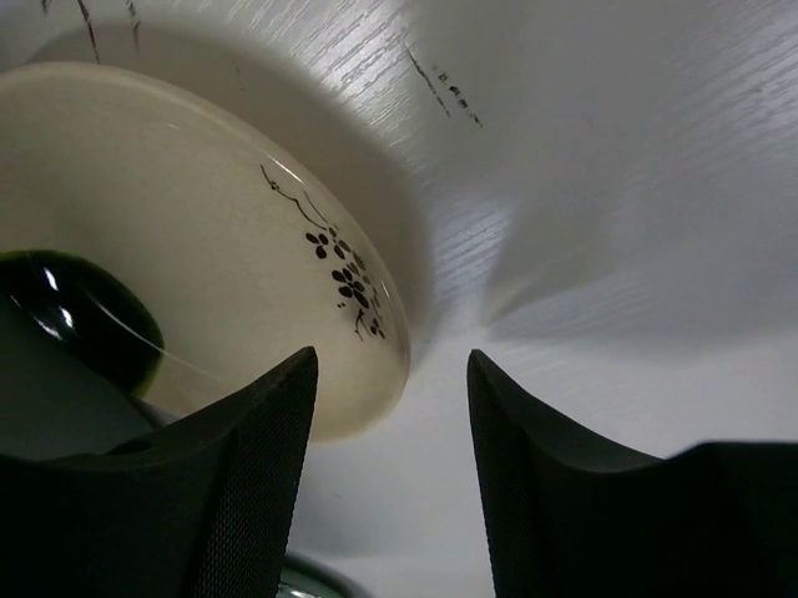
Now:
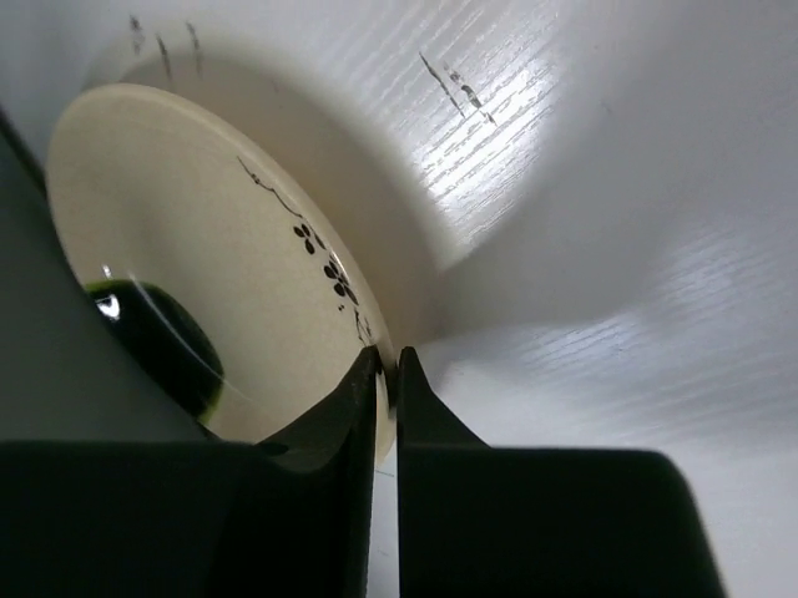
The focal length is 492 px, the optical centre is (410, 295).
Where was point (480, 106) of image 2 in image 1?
[467, 107]
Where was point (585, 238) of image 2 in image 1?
[552, 226]
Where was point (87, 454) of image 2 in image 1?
on the gripper
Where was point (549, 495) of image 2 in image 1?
on the gripper
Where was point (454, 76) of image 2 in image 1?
[443, 77]
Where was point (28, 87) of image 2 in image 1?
out of view
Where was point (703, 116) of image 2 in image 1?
[665, 132]
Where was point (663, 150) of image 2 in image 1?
[628, 157]
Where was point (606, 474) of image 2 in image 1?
on the gripper
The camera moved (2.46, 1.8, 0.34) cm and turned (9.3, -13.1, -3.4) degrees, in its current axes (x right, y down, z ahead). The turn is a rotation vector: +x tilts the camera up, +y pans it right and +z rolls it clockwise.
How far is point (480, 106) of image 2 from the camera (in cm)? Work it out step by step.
Match in image 1: (467, 107)
Lens distortion: small
Corrected for the turn = (467, 107) rotated by (-9.3, 13.1, 3.4) degrees = (590, 193)
Parallax in x = 590 - 480 = 110 px
Pixels from centre = 590 - 410 = 180 px
Depth = (focal length · move right - pixels from centre · move ahead) / parallax = (492 · 2.46 - 180 · 0.34) / 110 = (1210.32 - 61.2) / 110 = 1149.12 / 110 = 10.4 cm
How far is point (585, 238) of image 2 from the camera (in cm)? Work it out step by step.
Match in image 1: (552, 226)
Lens distortion: small
Corrected for the turn = (552, 226) rotated by (-9.3, 13.1, 3.4) degrees = (685, 317)
Parallax in x = 685 - 585 = 100 px
Pixels from centre = 685 - 410 = 275 px
Depth = (focal length · move right - pixels from centre · move ahead) / parallax = (492 · 2.46 - 275 · 0.34) / 100 = (1210.32 - 93.5) / 100 = 1116.82 / 100 = 11.2 cm
